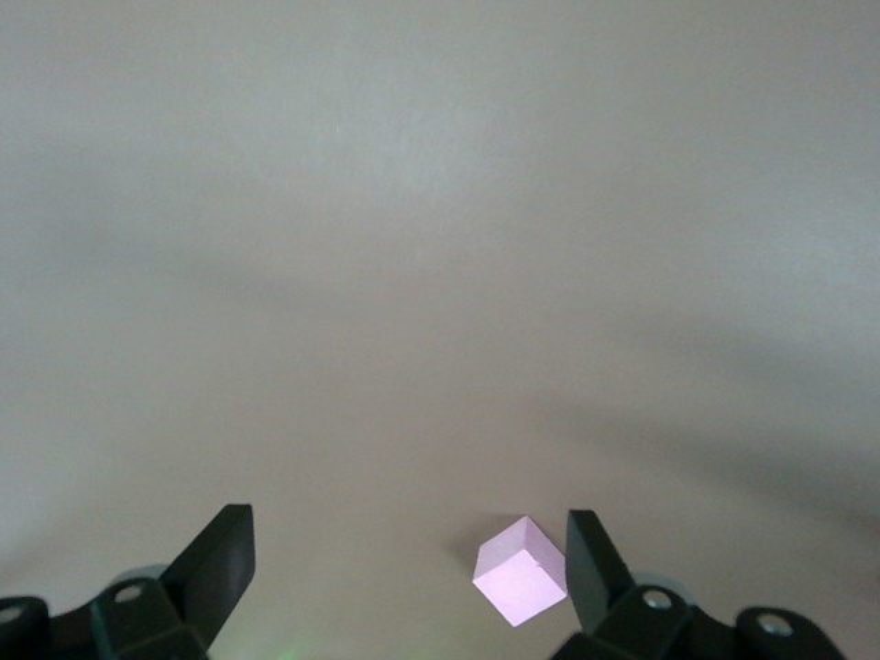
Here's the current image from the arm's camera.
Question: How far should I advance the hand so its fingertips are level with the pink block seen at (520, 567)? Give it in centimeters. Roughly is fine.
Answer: 30 cm

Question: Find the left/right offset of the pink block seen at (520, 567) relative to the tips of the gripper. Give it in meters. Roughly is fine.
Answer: right by 0.08 m

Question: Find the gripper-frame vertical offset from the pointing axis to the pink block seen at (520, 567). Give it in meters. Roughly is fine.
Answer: down by 0.18 m

